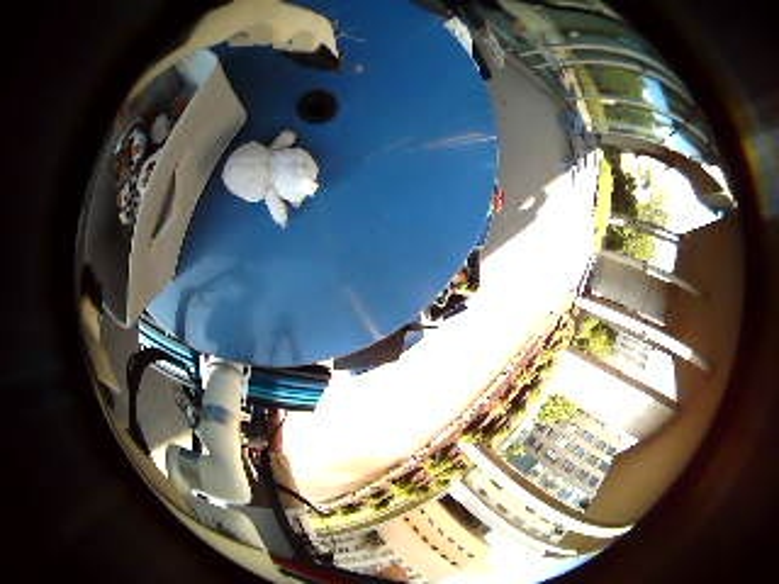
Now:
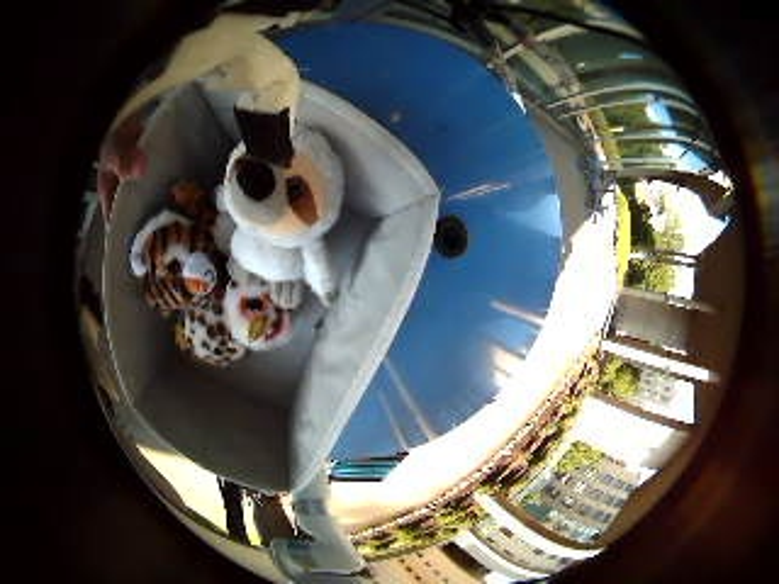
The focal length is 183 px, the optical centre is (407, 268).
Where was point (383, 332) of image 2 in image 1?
moved
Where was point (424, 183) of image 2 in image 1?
moved
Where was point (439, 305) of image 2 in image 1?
hidden
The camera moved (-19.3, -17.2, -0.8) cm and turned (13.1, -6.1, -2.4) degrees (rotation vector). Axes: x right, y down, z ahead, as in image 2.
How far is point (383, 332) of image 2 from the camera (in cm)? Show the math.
Same point in image 1: it moved, so can't triangulate
Depth: about 10.6 cm
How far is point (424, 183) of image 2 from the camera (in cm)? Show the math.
Same point in image 1: it moved, so can't triangulate
Depth: about 10.4 cm
